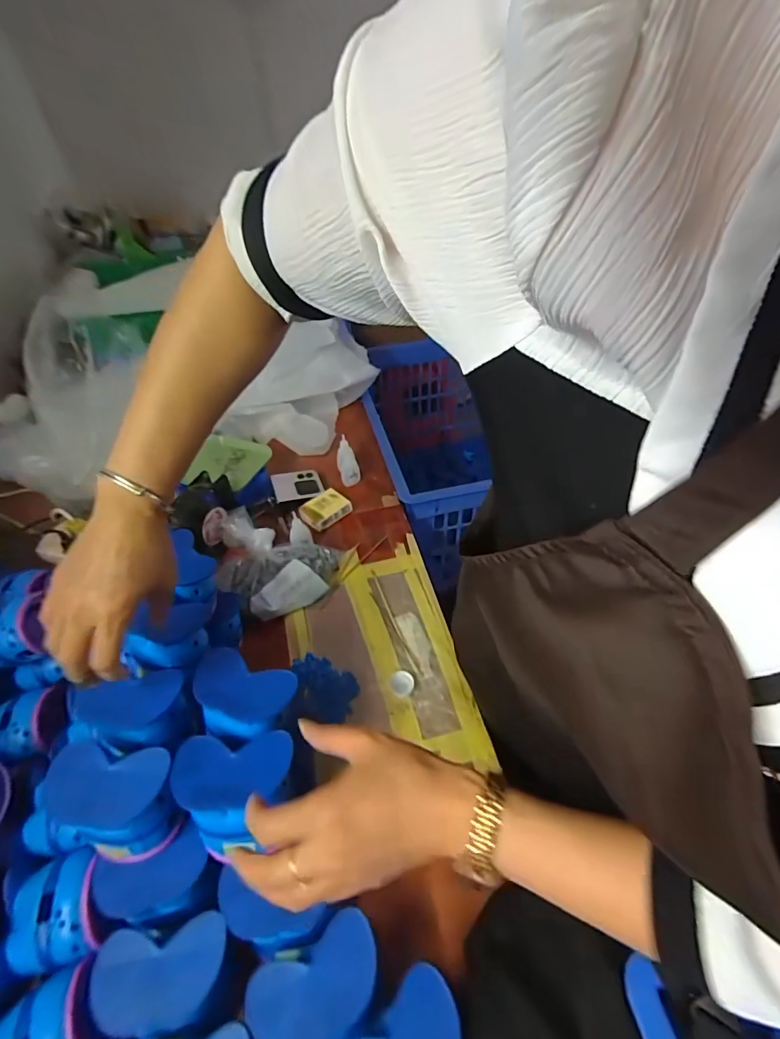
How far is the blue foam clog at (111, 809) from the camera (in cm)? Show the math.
Edge pixels: (43, 801), (174, 801)
True span ≈ 11.4 cm
Span in pixels = 174 - 43 = 131 px
Focal length ≈ 440 px
Depth = focal length × true span / span in pixels = 440 × 11.4 / 131 = 38.3 cm
